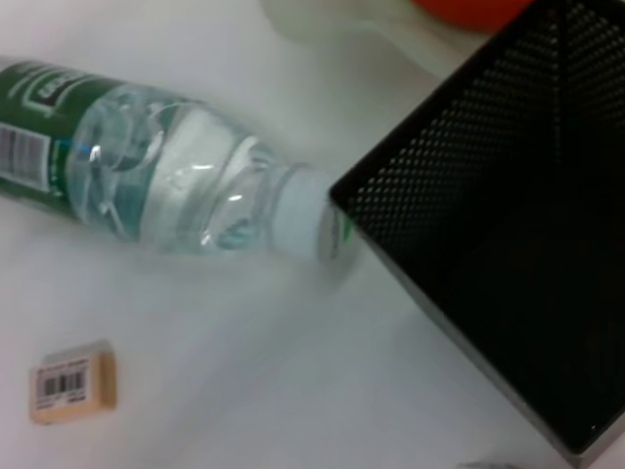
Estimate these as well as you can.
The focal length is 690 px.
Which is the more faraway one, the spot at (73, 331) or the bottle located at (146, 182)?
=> the spot at (73, 331)
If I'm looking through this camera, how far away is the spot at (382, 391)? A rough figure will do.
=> 24 centimetres
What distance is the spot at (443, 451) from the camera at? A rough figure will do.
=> 23 centimetres
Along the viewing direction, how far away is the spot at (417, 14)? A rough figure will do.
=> 28 centimetres
